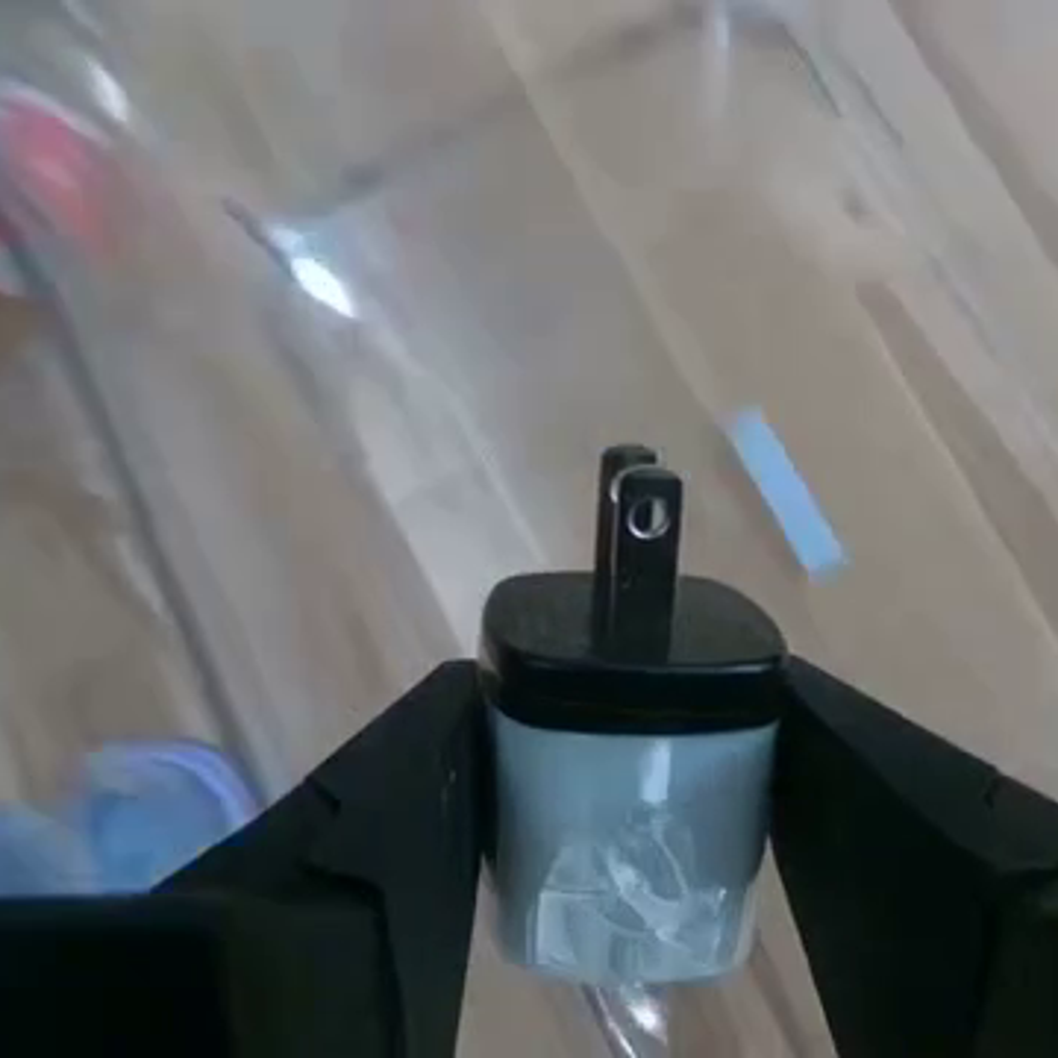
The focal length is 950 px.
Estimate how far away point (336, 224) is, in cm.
23.6
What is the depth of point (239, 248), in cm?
23.8
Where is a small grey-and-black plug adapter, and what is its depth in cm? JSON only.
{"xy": [630, 771], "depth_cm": 8.8}
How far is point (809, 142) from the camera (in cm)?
22.8
